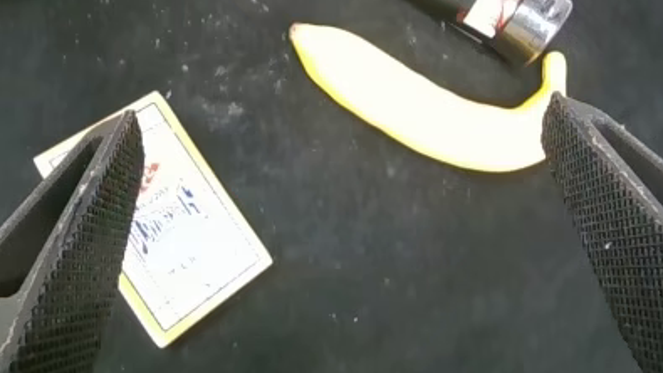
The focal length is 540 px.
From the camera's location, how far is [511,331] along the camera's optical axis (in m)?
0.311

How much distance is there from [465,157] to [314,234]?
3.62 inches

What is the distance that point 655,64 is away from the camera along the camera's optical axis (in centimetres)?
40.7

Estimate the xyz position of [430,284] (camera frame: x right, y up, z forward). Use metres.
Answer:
(0.052, -0.051, 0.298)

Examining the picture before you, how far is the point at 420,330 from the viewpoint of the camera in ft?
0.952

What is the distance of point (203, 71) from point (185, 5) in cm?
3.7

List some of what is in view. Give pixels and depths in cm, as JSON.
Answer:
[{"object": "packet", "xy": [161, 237], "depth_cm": 23.3}]

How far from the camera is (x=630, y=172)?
0.322 ft

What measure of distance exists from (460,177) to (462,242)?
1.48 inches

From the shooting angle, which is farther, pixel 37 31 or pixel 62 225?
pixel 37 31

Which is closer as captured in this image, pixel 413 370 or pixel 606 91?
pixel 413 370

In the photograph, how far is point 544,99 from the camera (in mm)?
328

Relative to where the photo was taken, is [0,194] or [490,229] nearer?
[0,194]

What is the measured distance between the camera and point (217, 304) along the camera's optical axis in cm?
23.9

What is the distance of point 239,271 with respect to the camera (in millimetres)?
244

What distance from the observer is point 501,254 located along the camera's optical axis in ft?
1.047

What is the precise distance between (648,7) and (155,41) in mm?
372

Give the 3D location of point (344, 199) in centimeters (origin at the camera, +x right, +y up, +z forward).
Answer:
(0.7, -0.6, 28.7)
